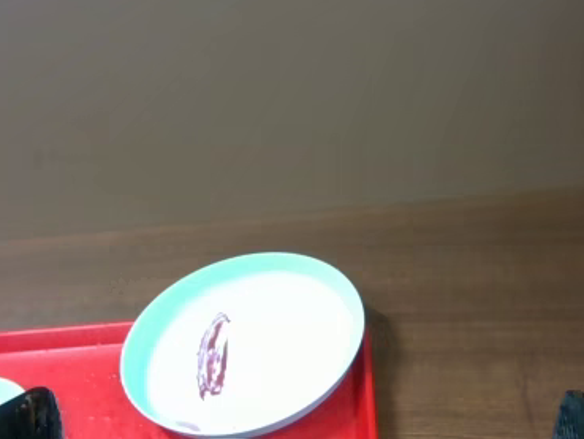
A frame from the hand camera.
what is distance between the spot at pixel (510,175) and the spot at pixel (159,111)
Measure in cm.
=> Approximately 41.4 cm.
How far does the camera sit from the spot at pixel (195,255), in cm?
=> Roughly 58.5 cm from the viewpoint.
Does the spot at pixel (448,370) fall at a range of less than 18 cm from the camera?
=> no
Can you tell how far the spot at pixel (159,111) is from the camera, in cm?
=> Close to 60.8 cm.
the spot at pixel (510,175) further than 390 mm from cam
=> yes
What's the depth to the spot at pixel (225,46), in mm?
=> It's about 564 mm away.
